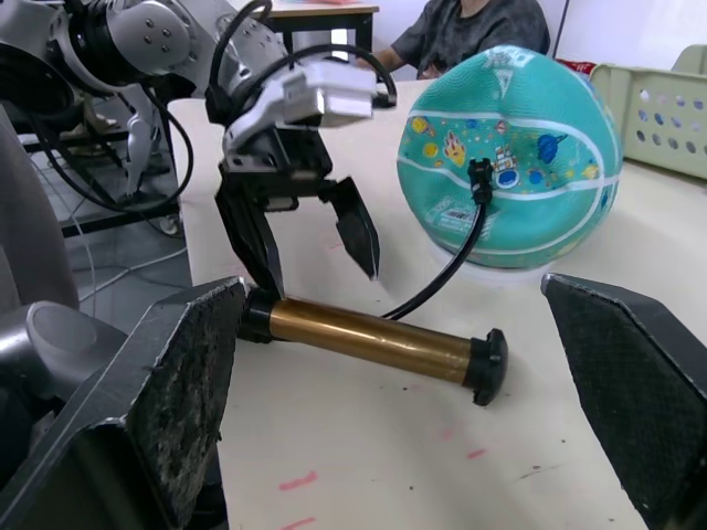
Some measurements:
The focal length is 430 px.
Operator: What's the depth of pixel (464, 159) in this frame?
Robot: 355 mm.
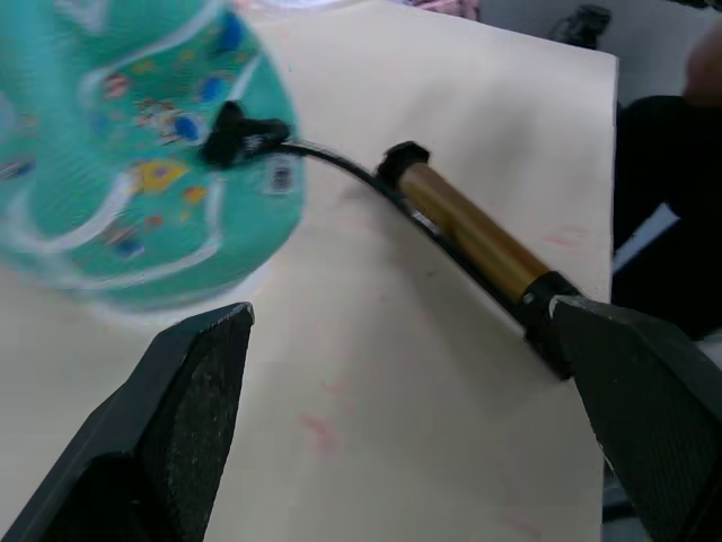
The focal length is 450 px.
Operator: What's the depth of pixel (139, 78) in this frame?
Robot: 187 mm.
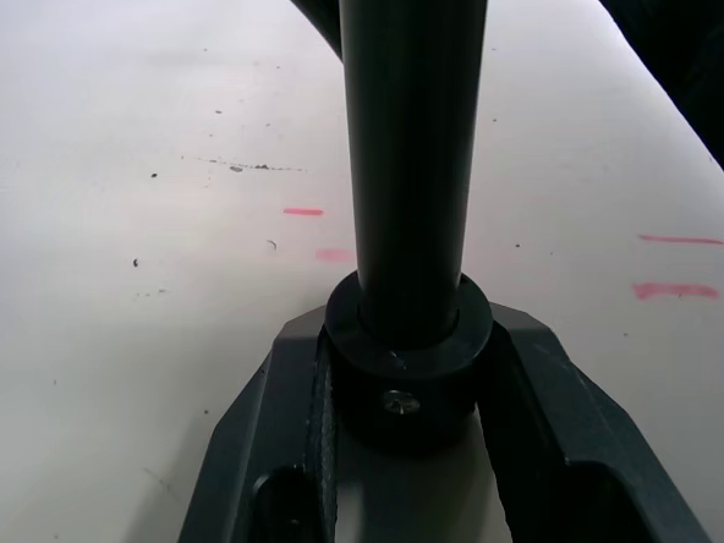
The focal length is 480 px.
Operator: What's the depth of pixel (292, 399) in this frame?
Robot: 64 mm.
